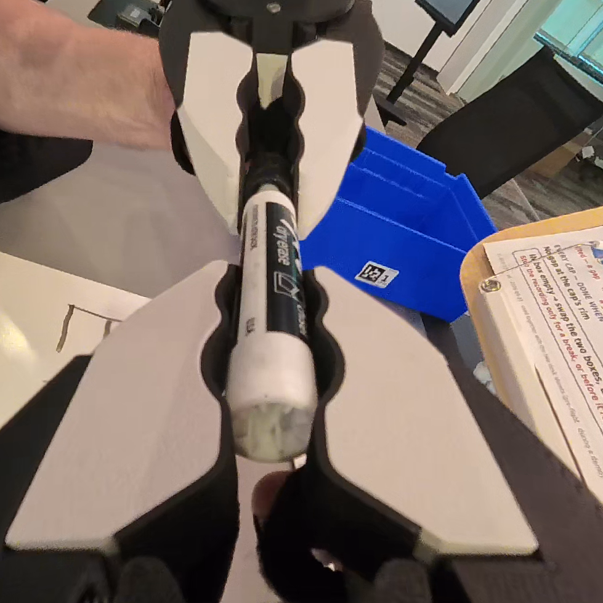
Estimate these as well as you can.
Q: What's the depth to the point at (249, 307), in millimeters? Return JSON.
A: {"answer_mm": 106}
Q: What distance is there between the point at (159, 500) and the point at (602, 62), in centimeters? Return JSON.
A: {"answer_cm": 642.4}
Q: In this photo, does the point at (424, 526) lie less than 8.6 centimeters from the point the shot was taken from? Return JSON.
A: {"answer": true}
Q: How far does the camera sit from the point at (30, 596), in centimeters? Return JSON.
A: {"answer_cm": 5.5}
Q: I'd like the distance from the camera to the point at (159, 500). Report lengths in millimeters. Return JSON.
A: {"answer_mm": 67}
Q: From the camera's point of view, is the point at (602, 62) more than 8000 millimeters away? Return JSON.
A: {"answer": false}
